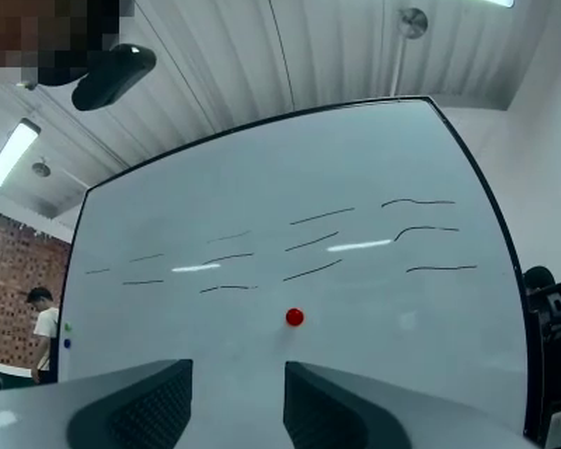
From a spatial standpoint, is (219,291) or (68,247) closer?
(219,291)

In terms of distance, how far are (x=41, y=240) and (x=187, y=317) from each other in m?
3.691

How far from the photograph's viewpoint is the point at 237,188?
47.5 cm

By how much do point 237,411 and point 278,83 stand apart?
2.037 meters

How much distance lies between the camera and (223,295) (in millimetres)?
373

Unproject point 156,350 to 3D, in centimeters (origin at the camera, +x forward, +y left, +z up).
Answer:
(33.6, 24.9, -25.6)

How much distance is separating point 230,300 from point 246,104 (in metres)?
1.878

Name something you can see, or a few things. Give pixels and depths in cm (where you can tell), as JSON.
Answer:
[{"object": "small red magnet", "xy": [295, 317], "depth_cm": 34.0}, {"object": "black office chair", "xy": [556, 326]}, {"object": "person", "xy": [44, 317]}, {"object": "whiteboard", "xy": [344, 256], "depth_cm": 37.7}]

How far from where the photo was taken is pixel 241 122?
6.392 ft

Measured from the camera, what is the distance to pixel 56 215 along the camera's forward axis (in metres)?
2.175

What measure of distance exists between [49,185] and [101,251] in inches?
115.62

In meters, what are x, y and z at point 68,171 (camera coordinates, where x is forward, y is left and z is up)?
(1.772, 2.479, 0.760)

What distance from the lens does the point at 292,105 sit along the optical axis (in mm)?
1879

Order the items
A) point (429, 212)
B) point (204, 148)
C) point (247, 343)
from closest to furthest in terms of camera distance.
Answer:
point (247, 343)
point (429, 212)
point (204, 148)

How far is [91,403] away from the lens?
0.105 feet

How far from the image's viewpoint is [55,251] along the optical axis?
2135 mm

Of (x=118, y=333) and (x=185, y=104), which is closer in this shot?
(x=118, y=333)

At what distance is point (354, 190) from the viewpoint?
1.415 ft
